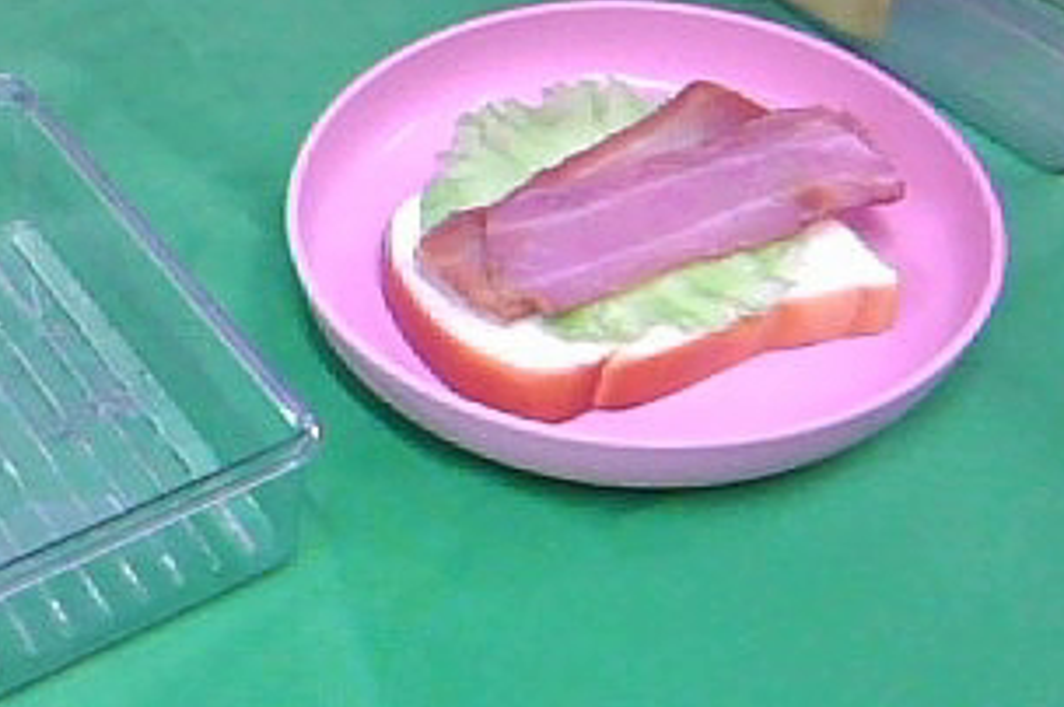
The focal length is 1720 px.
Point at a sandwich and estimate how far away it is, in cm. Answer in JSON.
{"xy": [610, 243], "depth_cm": 50.4}
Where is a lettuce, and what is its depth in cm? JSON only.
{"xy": [509, 138], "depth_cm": 54.3}
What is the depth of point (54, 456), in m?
0.49
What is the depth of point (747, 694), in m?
0.44
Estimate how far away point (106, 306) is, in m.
0.53
